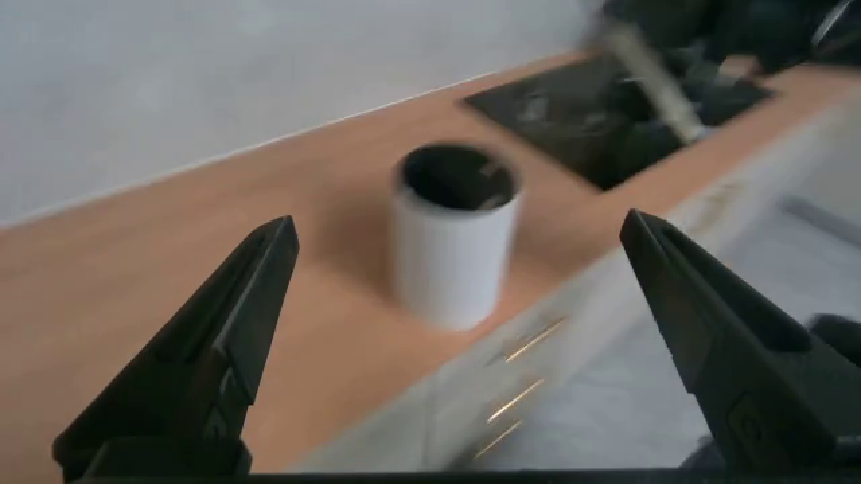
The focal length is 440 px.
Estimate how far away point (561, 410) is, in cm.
132.3
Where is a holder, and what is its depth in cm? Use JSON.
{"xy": [455, 269], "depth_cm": 48.9}
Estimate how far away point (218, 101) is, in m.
0.789
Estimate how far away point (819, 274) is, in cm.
168.2
